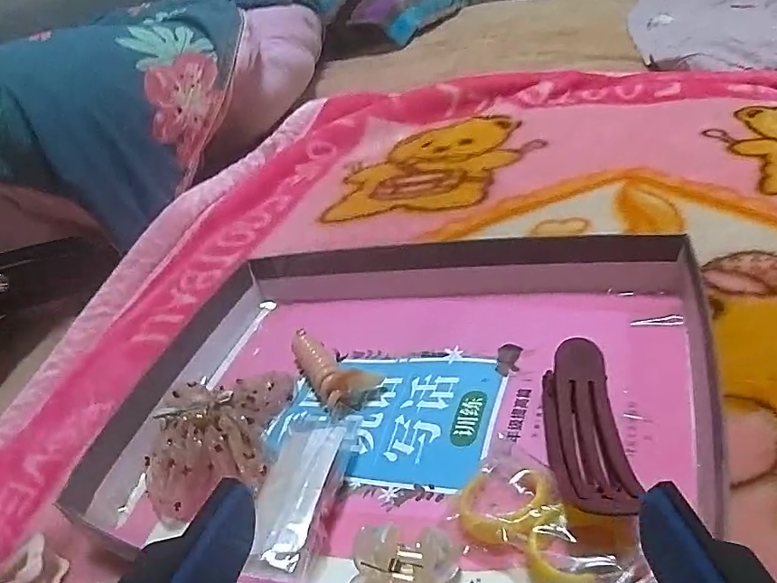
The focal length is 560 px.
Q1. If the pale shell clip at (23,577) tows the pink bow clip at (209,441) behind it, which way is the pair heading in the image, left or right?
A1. Left

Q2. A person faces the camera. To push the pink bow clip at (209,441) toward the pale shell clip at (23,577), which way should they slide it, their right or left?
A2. Right

